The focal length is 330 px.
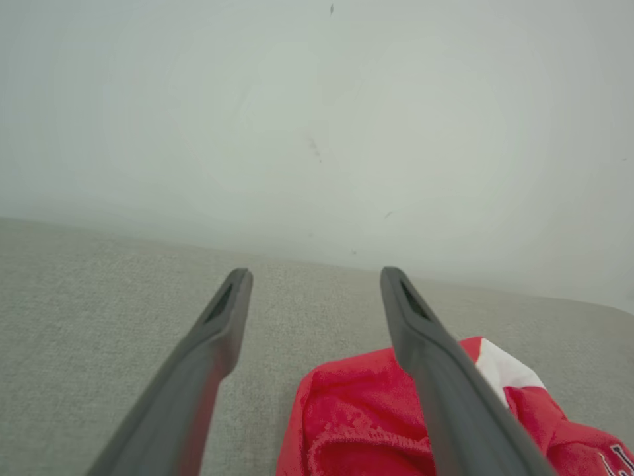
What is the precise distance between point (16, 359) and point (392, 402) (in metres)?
0.23

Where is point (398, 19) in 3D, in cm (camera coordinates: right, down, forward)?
(10.4, -27.8, 40.2)

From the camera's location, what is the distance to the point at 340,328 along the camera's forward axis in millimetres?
285

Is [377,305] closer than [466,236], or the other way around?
[377,305]

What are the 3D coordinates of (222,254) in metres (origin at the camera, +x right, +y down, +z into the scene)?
(-0.100, 0.017, 0.345)

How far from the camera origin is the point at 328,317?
29.4 centimetres

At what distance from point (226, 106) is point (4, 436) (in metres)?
0.40

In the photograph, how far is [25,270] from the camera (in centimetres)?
24.9

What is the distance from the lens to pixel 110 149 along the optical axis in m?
0.45

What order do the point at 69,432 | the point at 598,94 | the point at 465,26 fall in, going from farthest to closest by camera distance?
the point at 598,94 → the point at 465,26 → the point at 69,432

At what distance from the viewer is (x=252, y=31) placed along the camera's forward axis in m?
0.39

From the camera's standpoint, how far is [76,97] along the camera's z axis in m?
0.40

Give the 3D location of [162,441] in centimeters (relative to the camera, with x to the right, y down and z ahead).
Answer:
(-2.6, 3.4, 5.4)

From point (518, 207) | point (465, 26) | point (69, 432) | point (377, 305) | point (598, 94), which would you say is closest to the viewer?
point (69, 432)

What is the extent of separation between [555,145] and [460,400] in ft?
2.04

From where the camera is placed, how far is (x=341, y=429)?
17.8cm

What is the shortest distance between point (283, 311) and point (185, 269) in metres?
0.10

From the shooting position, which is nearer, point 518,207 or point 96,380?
point 96,380

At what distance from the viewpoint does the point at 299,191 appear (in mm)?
518

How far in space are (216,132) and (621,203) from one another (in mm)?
749

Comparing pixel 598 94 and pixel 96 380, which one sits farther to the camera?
pixel 598 94

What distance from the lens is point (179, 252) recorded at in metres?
0.33

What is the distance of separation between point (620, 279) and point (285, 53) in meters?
0.89
